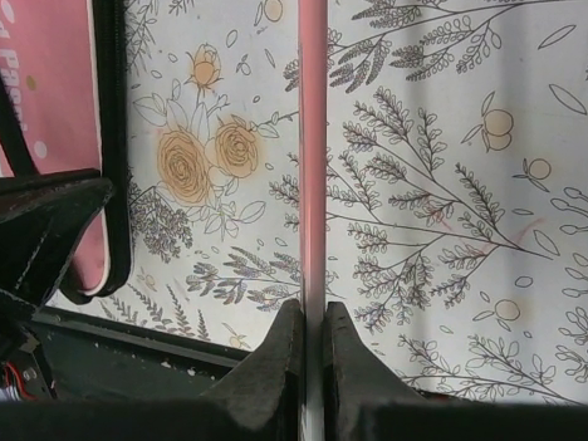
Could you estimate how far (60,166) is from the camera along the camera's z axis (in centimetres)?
30.8

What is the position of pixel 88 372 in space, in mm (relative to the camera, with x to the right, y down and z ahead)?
(-175, 130, 418)

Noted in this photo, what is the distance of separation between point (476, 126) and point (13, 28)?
26.0 centimetres

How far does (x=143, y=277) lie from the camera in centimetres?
32.0

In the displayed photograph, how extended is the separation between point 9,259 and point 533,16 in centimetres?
24.8

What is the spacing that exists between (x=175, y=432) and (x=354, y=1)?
0.577 ft

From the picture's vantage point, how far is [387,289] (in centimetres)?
20.9

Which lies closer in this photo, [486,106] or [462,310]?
[486,106]

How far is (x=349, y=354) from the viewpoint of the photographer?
97 millimetres

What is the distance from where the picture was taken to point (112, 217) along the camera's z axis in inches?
11.86

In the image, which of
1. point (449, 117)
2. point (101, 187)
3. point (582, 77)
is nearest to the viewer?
point (582, 77)

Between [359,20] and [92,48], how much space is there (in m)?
0.143

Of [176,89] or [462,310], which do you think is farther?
[176,89]

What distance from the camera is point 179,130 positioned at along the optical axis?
255 millimetres

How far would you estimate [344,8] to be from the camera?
182mm

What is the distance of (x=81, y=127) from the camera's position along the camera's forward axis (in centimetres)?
28.2

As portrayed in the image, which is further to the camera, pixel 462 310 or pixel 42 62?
pixel 42 62

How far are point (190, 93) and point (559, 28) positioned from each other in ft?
0.530

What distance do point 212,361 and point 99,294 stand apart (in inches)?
3.68

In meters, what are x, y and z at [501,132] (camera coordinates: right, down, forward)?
(0.069, -0.029, 0.162)

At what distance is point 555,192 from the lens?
0.157m

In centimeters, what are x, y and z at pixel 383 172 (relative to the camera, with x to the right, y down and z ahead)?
(3.5, -1.9, 19.3)

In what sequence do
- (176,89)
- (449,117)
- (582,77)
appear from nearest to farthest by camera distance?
(582,77) → (449,117) → (176,89)
